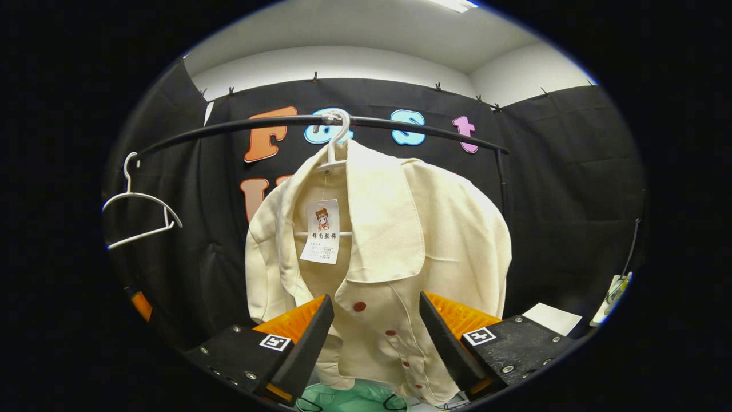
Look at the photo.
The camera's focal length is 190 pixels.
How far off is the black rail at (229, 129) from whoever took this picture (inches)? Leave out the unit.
7.6
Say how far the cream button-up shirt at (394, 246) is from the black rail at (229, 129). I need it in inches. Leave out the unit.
11.8
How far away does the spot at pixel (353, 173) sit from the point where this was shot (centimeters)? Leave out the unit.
19.5
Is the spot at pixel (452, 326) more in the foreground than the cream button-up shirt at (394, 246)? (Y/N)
Y.
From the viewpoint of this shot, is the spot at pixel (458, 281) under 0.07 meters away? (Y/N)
N.
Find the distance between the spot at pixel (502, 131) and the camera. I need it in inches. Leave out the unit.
39.6
